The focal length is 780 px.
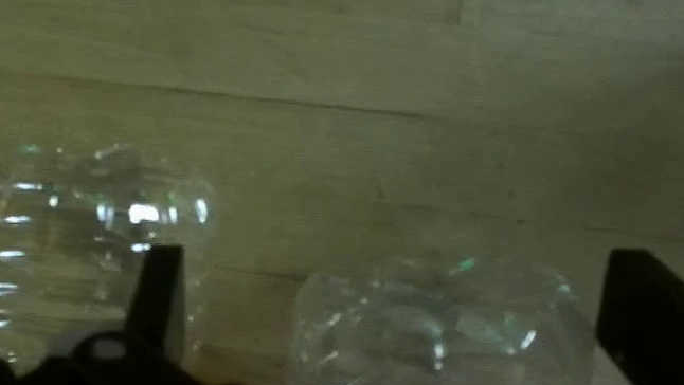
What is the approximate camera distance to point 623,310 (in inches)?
6.25

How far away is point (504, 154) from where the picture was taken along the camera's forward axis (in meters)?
0.199

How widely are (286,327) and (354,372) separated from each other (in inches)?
0.87

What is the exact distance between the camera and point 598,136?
0.197 metres

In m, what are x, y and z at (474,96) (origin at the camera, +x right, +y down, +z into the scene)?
(0.032, -0.024, 0.196)

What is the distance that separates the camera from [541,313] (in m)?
0.207

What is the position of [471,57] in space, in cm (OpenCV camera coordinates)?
(3.1, -3.3, 19.4)

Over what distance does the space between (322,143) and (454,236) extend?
4.1 centimetres

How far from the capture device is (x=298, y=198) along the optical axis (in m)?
0.203

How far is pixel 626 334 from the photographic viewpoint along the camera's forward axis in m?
0.158

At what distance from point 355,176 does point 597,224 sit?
0.061 metres

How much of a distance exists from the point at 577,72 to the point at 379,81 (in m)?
0.047

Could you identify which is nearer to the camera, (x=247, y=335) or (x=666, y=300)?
(x=666, y=300)

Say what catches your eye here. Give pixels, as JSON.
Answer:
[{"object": "clear plastic bottle", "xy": [445, 355]}]

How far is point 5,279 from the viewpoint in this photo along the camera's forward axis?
0.209 m

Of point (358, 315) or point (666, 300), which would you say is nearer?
point (666, 300)

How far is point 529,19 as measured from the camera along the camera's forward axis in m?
0.192
